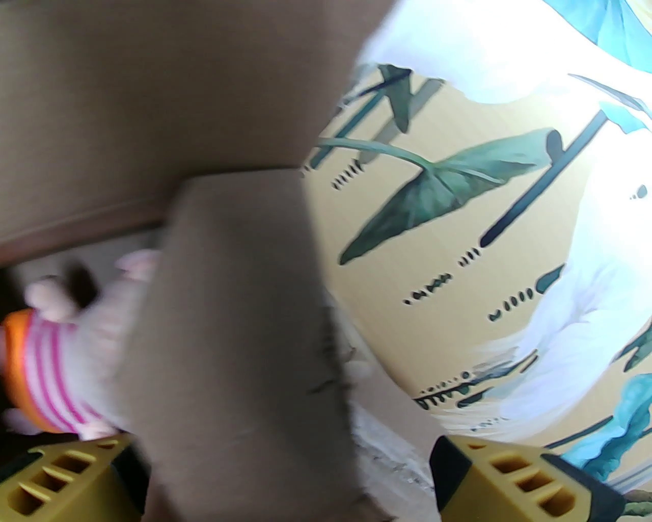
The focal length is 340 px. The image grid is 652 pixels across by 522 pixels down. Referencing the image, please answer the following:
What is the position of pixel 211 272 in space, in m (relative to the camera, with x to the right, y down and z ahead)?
(-0.019, 0.002, 0.077)

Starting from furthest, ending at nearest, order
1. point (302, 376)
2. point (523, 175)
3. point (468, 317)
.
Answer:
point (468, 317) → point (523, 175) → point (302, 376)

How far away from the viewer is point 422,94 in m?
0.353

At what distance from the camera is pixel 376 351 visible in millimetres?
517

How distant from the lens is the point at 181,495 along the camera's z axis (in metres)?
0.071

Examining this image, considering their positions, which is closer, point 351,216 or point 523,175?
point 523,175

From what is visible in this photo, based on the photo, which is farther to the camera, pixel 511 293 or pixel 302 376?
pixel 511 293

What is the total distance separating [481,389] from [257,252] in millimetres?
486

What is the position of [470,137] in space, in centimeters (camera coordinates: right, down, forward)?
(20.8, -14.8, 33.9)

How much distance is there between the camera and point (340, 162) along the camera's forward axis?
0.452 metres

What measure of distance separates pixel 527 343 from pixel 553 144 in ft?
0.851

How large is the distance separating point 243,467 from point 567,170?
41.4cm

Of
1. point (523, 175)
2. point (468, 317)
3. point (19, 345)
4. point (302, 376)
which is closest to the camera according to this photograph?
point (302, 376)

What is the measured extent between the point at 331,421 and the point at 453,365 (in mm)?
422

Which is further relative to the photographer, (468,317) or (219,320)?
(468,317)

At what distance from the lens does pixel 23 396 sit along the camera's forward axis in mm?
133

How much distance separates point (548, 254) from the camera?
0.321 meters

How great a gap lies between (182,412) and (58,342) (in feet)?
0.394

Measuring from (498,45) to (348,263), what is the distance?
37.5 centimetres

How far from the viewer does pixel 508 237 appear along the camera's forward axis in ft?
1.145

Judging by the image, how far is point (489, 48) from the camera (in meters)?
0.280

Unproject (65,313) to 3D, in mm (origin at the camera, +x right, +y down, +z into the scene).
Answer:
(-116, 25, 143)

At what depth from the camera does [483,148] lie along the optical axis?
33.4 cm
